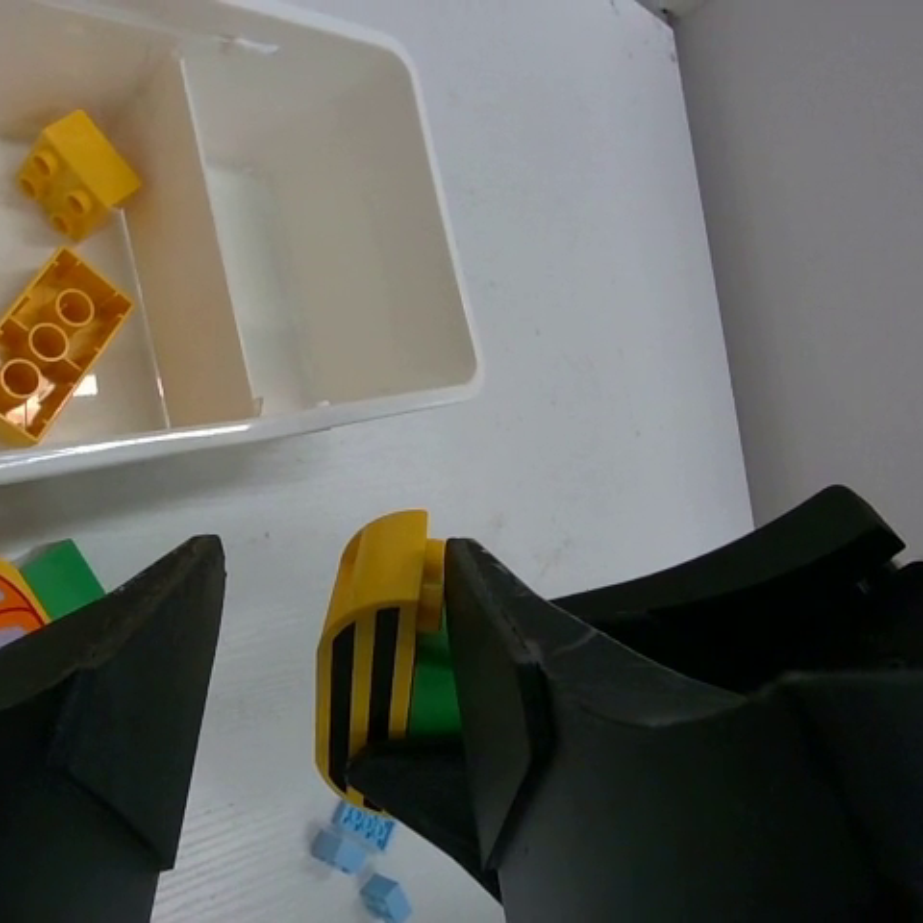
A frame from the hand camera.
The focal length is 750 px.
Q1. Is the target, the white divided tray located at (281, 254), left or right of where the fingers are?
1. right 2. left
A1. 2

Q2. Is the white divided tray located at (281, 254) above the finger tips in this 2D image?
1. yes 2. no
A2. 1

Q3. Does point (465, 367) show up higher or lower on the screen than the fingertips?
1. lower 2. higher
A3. 2

